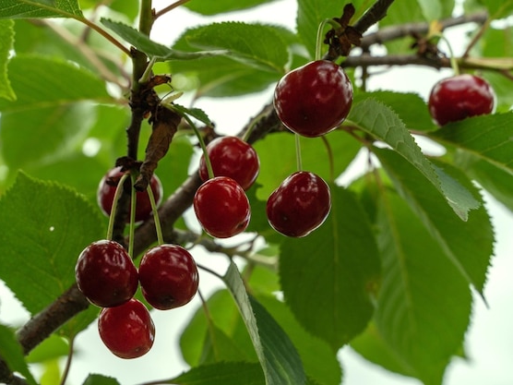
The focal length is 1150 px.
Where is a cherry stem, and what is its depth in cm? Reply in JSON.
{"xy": [132, 215], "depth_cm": 35.9}
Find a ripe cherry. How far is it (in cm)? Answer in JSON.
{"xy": [314, 98], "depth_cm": 33.3}
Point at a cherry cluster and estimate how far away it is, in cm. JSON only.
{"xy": [124, 279], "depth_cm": 33.6}
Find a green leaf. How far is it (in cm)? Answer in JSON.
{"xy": [333, 273], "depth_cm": 45.5}
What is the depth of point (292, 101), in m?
0.34
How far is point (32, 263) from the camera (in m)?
0.40
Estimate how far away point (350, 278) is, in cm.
45.5
